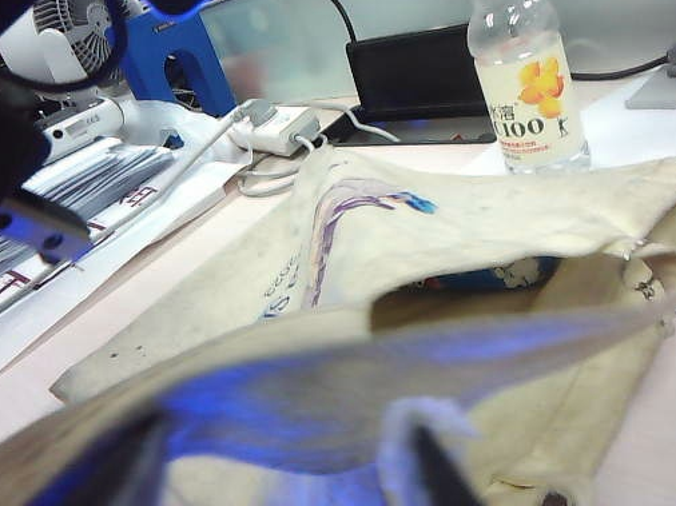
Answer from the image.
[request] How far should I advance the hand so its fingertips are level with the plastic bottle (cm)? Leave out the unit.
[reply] 36.3
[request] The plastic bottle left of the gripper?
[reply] No
